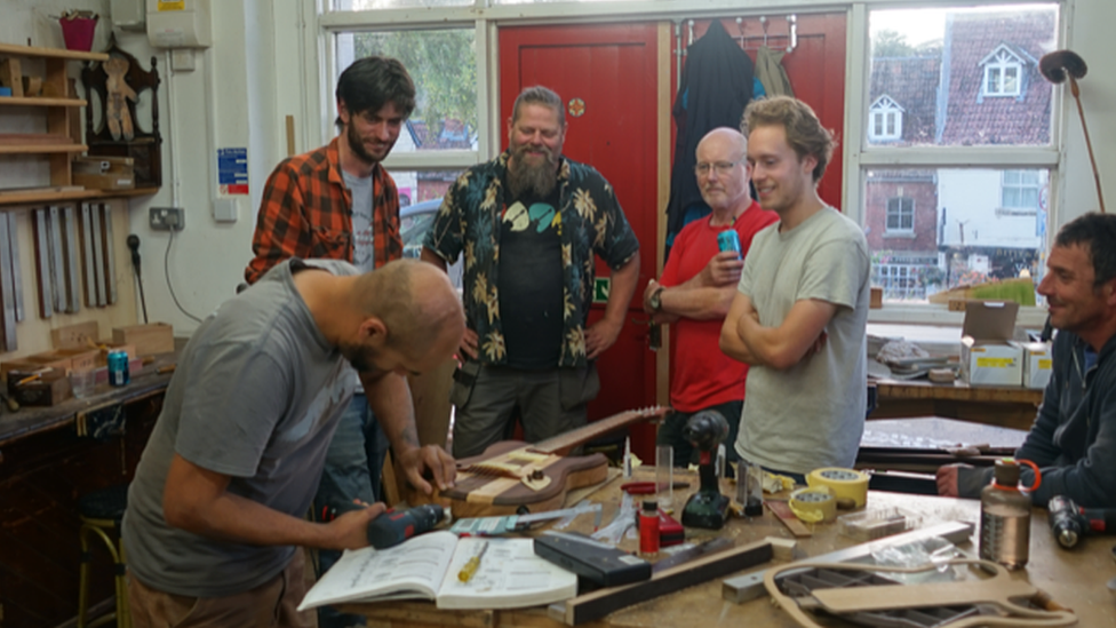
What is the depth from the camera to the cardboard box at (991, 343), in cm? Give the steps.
Opposite edges: (991, 301), (991, 386)
Real size across the view ≈ 33.1 cm
Size in pixels = 386 − 301 = 85 px
Focal length ≈ 980 px
Depth = focal length × real size ÷ size in pixels = 980 × 33.1 ÷ 85 = 381.6 cm
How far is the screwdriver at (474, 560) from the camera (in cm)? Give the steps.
Opposite edges: (488, 542), (460, 582)
Real size across the view ≈ 8.7 cm
Size in pixels = √((488 − 460)² + (582 − 542)²) = 49 px
Depth = focal length × real size ÷ size in pixels = 980 × 8.7 ÷ 49 = 174.0 cm
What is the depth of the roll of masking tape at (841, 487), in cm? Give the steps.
Opposite edges: (806, 481), (868, 489)
Real size across the view ≈ 13.7 cm
Size in pixels = √((868 − 806)² + (489 − 481)²) = 63 px
Depth = focal length × real size ÷ size in pixels = 980 × 13.7 ÷ 63 = 213.1 cm
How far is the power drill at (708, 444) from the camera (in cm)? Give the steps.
Opposite edges: (709, 409), (704, 528)
Real size across the view ≈ 24.8 cm
Size in pixels = √((709 − 704)² + (528 − 409)²) = 119 px
Depth = focal length × real size ÷ size in pixels = 980 × 24.8 ÷ 119 = 204.2 cm
